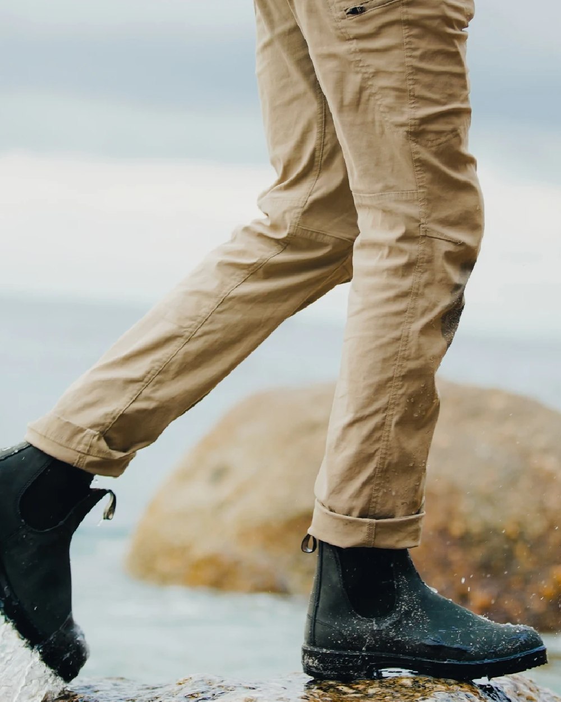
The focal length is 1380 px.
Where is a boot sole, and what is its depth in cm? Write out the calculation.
Pixel: (420, 666)
Edge pixels: (302, 664), (546, 662)
Size in pixels = sqrt((546 - 302)**2 + (664 - 662)**2) = 244 px
Real size ~ 29.6 cm
Distance from the camera = focal length * real size / size in pixels = 1380 * 29.6 / 244 = 167.4 cm
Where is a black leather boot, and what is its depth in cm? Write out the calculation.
Pixel: (401, 623)
Edge pixels: (311, 600), (546, 661)
Size in pixels = sqrt((546 - 311)**2 + (661 - 600)**2) = 243 px
Real size ~ 29.5 cm
Distance from the camera = focal length * real size / size in pixels = 1380 * 29.5 / 243 = 167.5 cm
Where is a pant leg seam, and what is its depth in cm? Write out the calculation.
Pixel: (190, 336)
Edge pixels: (99, 434), (286, 237)
Size in pixels = sqrt((286 - 99)**2 + (434 - 237)**2) = 272 px
Real size ~ 33.2 cm
Distance from the camera = focal length * real size / size in pixels = 1380 * 33.2 / 272 = 168.4 cm
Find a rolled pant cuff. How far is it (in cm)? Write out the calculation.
Pixel: (366, 529)
Edge pixels: (310, 527), (419, 533)
Size in pixels = sqrt((419 - 310)**2 + (533 - 527)**2) = 109 px
Real size ~ 13.0 cm
Distance from the camera = focal length * real size / size in pixels = 1380 * 13.0 / 109 = 164.6 cm
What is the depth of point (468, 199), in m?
1.59
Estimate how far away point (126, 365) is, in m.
1.68
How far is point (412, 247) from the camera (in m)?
1.59
